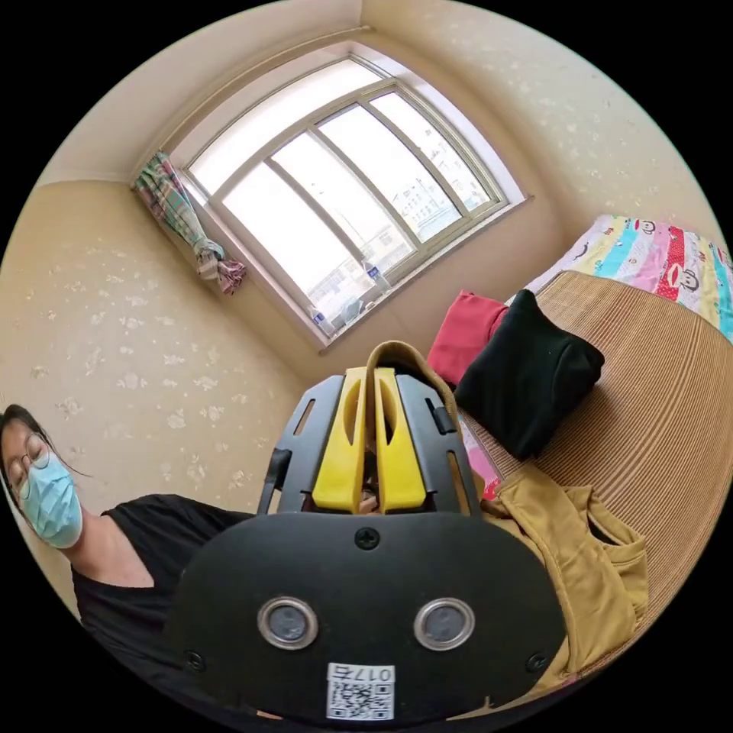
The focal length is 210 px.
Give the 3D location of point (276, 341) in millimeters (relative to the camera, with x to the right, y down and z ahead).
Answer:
(-563, -199, 1261)

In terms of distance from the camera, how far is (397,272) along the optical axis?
1223 millimetres

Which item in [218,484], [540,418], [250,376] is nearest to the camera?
[540,418]

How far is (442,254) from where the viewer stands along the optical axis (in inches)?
42.36

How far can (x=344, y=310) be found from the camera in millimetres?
1334

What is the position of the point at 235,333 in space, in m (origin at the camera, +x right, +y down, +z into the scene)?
(-0.749, -0.229, 1.076)

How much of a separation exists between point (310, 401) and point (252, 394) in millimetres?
1005

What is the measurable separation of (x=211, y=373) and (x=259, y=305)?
0.55 m

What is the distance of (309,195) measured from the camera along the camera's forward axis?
1.03 m

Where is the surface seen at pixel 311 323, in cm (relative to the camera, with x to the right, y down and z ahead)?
(-34.2, -30.7, 126.4)

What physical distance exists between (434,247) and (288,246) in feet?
3.00

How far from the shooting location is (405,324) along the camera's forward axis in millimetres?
1251

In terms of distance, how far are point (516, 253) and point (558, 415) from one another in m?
1.25

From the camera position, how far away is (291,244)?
3.807 feet

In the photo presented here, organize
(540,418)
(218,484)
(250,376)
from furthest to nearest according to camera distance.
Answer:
(250,376)
(218,484)
(540,418)

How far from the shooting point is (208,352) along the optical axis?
826 mm

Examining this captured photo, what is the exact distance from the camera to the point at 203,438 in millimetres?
599

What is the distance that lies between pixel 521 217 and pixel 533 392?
1326mm

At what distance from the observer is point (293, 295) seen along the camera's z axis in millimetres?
1259

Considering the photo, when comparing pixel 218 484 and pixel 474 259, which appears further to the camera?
pixel 474 259

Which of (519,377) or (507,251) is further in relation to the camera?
(507,251)

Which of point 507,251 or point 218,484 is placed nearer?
point 218,484

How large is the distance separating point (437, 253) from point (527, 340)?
3.346ft
